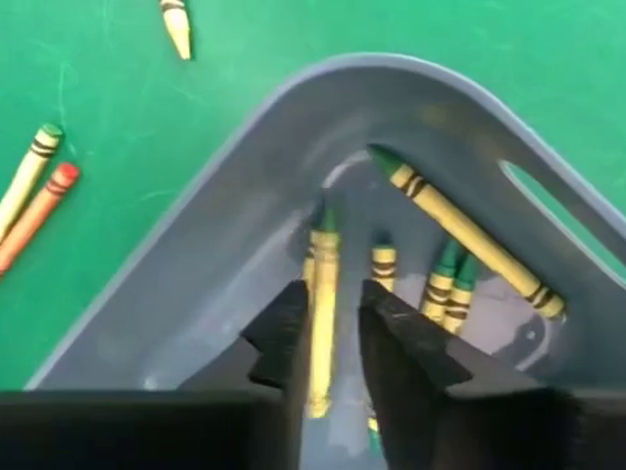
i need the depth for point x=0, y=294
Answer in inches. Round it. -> Its depth is about 8 inches.
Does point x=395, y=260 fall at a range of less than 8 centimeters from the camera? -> No.
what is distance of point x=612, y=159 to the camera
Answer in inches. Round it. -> Roughly 6 inches from the viewpoint.
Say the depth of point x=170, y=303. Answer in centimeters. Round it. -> About 17 centimeters.
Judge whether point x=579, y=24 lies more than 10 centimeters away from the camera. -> Yes.
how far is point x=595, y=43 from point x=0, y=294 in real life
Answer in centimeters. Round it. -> Approximately 29 centimeters.
